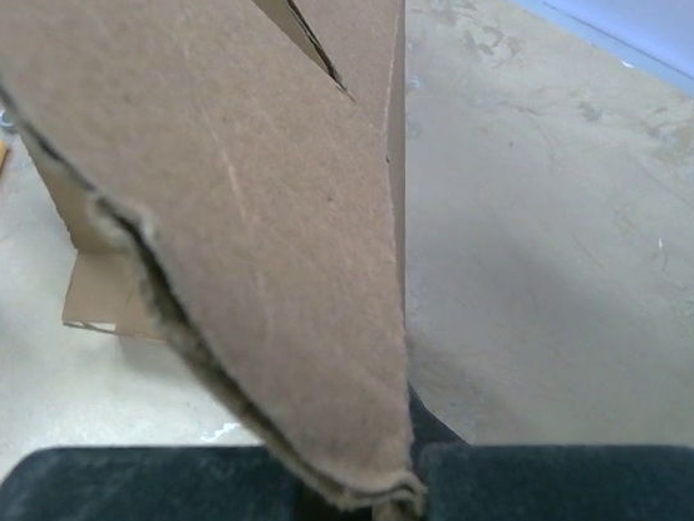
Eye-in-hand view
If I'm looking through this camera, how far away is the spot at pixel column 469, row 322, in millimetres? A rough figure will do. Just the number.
403

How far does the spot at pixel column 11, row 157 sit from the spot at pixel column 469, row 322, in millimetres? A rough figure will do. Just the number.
463

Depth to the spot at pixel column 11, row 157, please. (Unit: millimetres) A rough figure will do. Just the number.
549

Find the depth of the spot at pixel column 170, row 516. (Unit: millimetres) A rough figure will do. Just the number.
33

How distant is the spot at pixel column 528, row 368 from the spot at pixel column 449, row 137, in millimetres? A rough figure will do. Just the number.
214

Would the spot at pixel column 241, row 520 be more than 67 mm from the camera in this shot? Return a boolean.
false

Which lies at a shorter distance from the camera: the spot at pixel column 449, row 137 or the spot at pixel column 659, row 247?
spot at pixel column 659, row 247

